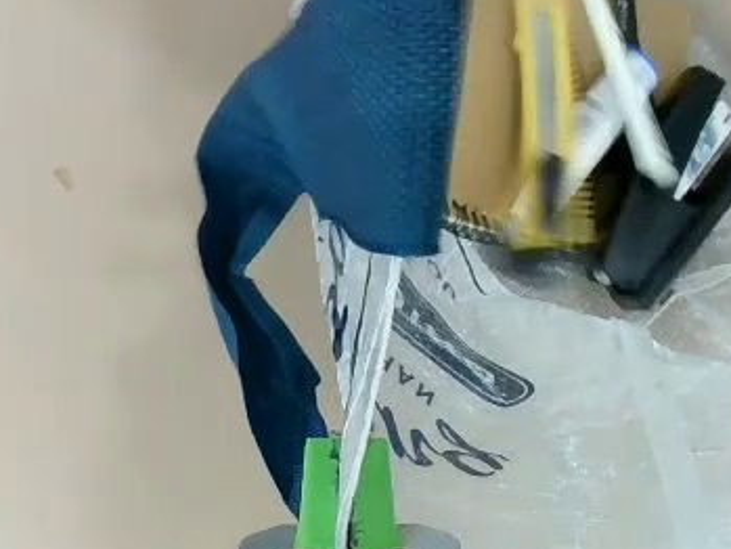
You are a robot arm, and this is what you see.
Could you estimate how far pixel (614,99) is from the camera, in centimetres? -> Somewhere near 32.0 centimetres.
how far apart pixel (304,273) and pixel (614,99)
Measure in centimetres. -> It comes to 17.3 centimetres.
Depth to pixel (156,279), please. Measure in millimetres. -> Close to 381 millimetres.
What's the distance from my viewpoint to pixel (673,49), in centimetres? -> The depth is 36.3 centimetres.
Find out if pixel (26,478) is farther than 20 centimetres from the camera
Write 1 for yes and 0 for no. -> 1
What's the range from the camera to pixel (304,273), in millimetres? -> 382 millimetres or so.
